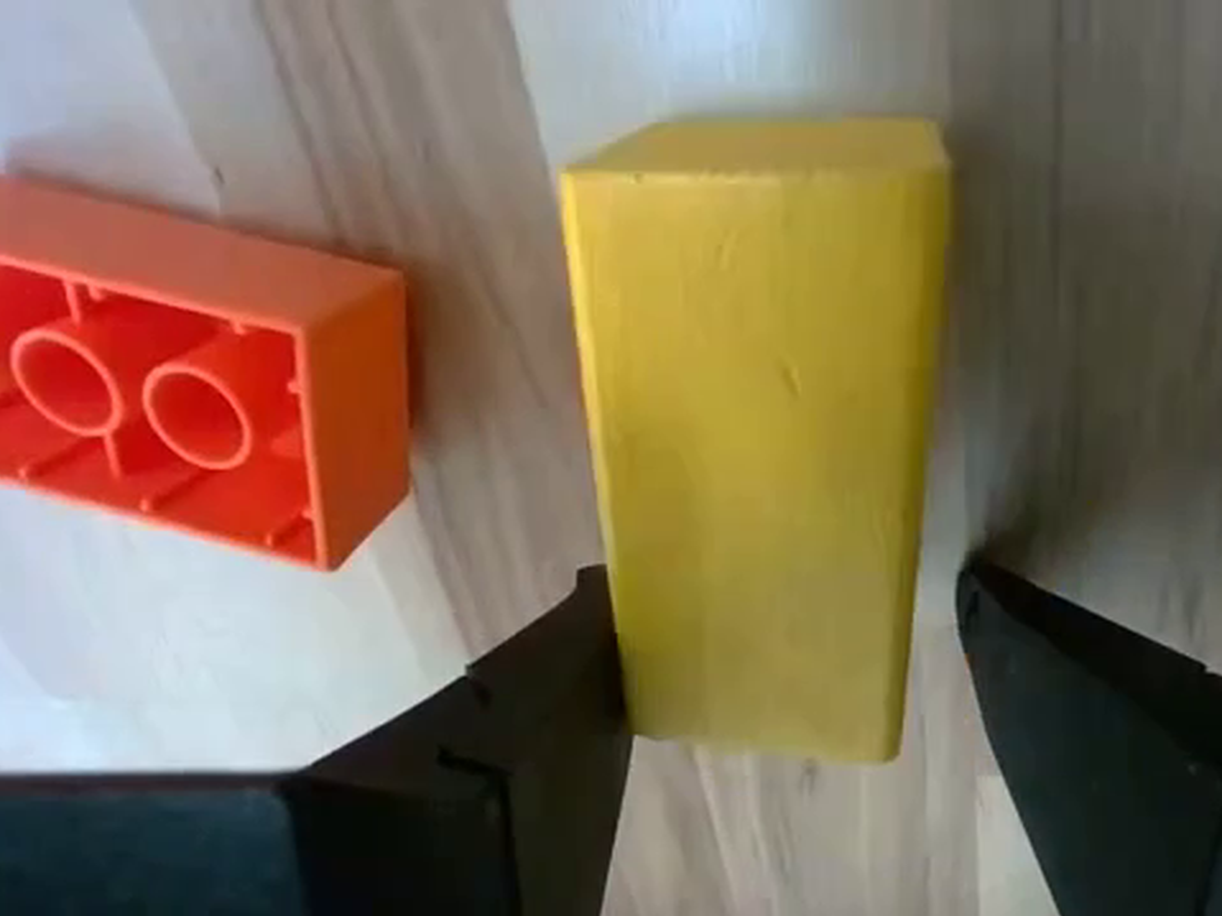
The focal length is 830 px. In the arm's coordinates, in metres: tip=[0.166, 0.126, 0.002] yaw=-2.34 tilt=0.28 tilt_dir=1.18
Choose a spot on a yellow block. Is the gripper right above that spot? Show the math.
Yellow block: pixel (758, 435)
Where the gripper would land: (803, 610)
Offset right in the picture ≈ -0.001 m
Offset up in the picture ≈ 0.035 m
Picture right, in the arm's axes = (cos(yaw), sin(yaw)) = (cos(-2.34), sin(-2.34)) = (-0.696, -0.718)
Picture up, in the arm's axes = (-sin(yaw), cos(yaw)) = (0.718, -0.696)
Move = offset right × picture right + offset up × picture up = -0.001 × (-0.696, -0.718) + 0.035 × (0.718, -0.696) = (0.026, -0.024) m
Target = tip + move = (0.166, 0.126) + (0.026, -0.024) = (0.192, 0.102) m
Distance to move = √(0.026² + (-0.024)²) = 0.035 m
Lined up (within 0.02 m)? 0.035 ≥ 0.02, so no
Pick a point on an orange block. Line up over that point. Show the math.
Orange block: pixel (146, 361)
Where the gripper would land: (803, 610)
Offset right in the picture ≈ -0.072 m
Offset up in the picture ≈ 0.036 m
Picture right, in the arm's axes = (cos(yaw), sin(yaw)) = (cos(-2.34), sin(-2.34)) = (-0.696, -0.718)
Picture up, in the arm's axes = (-sin(yaw), cos(yaw)) = (0.718, -0.696)
Move = offset right × picture right + offset up × picture up = -0.072 × (-0.696, -0.718) + 0.036 × (0.718, -0.696) = (0.076, 0.027) m
Target = tip + move = (0.166, 0.126) + (0.076, 0.027) = (0.242, 0.153) m
Distance to move = √(0.076² + 0.027²) = 0.081 m
Lined up before the move (within 0.02 m)? 0.081 ≥ 0.02, so no
